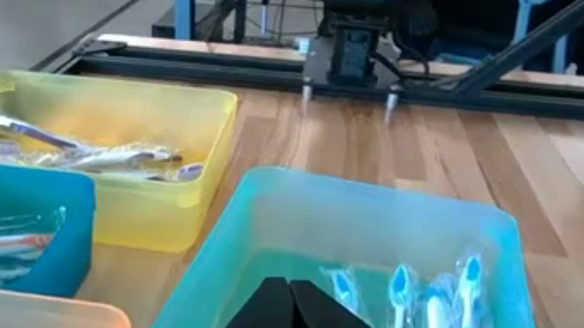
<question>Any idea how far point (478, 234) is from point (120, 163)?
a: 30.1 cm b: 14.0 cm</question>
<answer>a</answer>
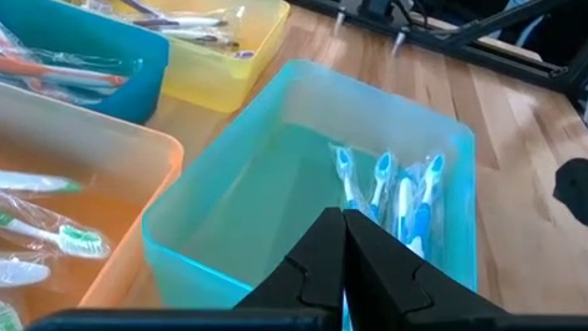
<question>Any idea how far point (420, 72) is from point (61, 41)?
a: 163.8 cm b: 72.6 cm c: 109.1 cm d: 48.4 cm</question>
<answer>d</answer>
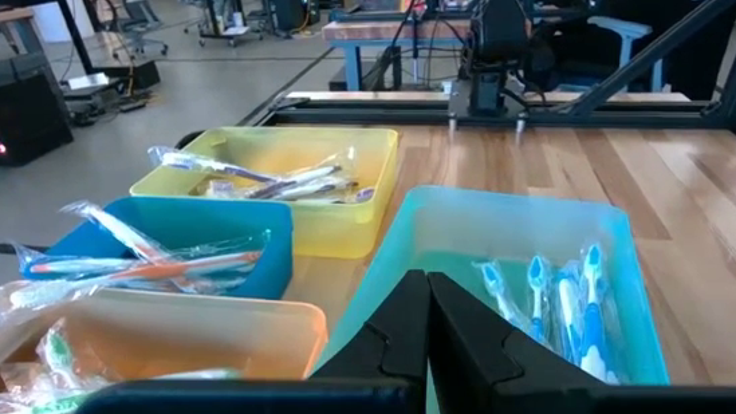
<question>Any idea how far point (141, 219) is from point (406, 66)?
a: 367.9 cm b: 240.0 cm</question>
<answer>b</answer>
